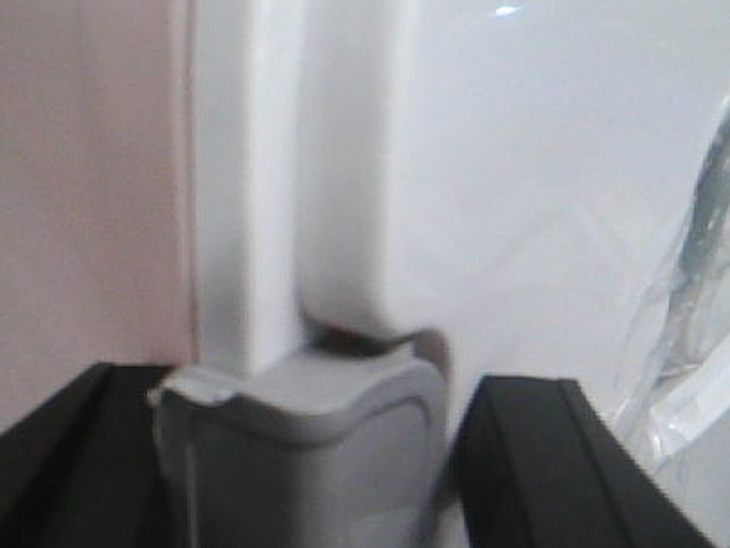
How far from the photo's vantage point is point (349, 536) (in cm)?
9.8

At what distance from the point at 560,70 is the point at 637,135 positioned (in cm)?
3.3

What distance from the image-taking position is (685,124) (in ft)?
0.497

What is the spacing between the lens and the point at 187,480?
9.3 centimetres

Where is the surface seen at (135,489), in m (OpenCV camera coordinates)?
(-0.022, 0.021, 0.087)

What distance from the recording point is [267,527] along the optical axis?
9.2cm

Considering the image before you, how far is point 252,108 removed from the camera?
8.2 centimetres

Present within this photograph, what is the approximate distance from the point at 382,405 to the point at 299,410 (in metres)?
0.011

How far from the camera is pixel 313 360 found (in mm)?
96

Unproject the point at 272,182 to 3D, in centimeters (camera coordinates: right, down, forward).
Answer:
(-0.9, -0.9, 8.8)

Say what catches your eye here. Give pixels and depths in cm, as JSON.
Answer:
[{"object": "white bin", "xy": [35, 139], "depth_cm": 9.7}, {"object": "glossy lid", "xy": [518, 123], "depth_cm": 10.8}, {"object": "grey latch", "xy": [302, 532], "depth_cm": 9.2}]

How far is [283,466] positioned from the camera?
3.47 inches

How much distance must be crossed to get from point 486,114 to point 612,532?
0.151ft

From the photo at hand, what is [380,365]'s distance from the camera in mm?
96

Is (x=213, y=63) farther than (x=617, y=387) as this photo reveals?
No

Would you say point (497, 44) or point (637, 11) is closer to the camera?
point (497, 44)

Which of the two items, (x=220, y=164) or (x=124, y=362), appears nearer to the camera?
(x=220, y=164)

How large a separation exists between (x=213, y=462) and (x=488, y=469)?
0.032m
